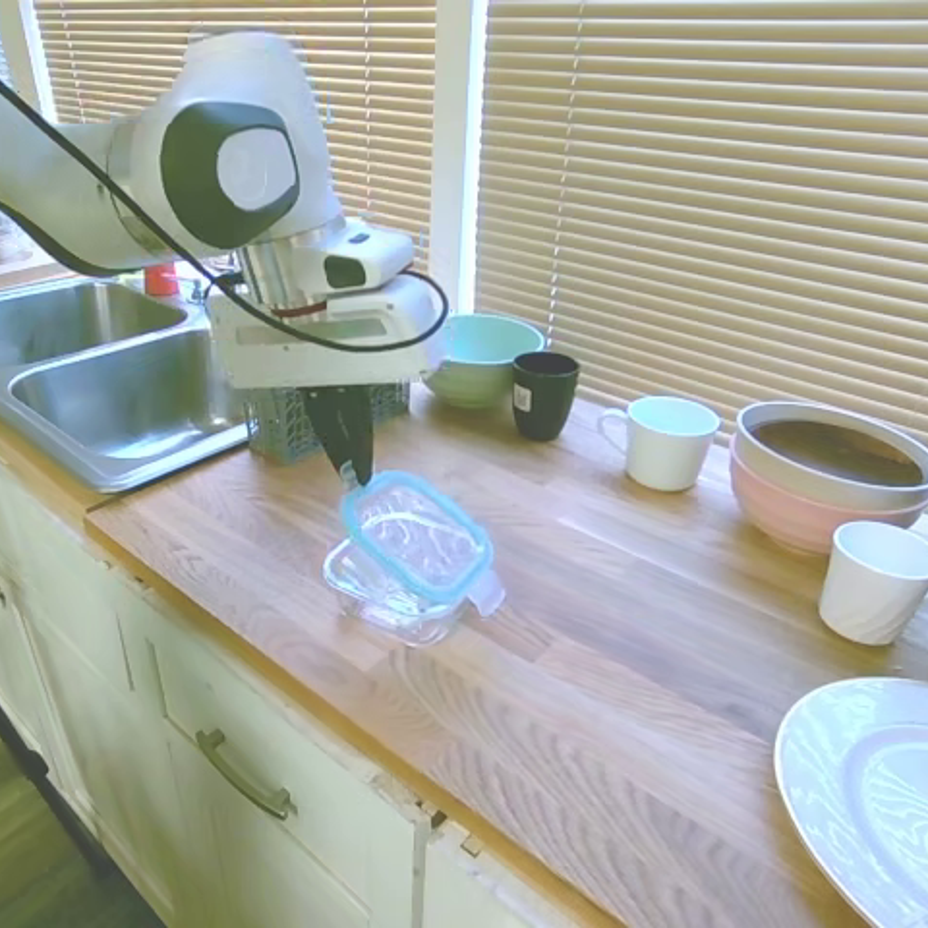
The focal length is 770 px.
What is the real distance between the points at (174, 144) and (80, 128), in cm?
10.6
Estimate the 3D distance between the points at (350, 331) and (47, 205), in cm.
22.1
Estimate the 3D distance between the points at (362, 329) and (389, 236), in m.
0.070
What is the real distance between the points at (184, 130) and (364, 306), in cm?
17.4
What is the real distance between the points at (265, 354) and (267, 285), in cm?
8.1
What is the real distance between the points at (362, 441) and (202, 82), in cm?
29.3
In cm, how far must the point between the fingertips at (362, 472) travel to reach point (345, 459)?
2.3
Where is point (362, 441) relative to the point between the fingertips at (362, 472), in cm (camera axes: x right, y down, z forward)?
0.1, -2.6, -2.7
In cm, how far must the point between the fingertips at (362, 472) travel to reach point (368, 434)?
3.9
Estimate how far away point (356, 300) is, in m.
0.552
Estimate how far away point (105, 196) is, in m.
0.468
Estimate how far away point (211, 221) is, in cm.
45.5
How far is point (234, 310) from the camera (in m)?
0.619
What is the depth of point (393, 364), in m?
0.578
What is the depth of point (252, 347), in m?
0.631
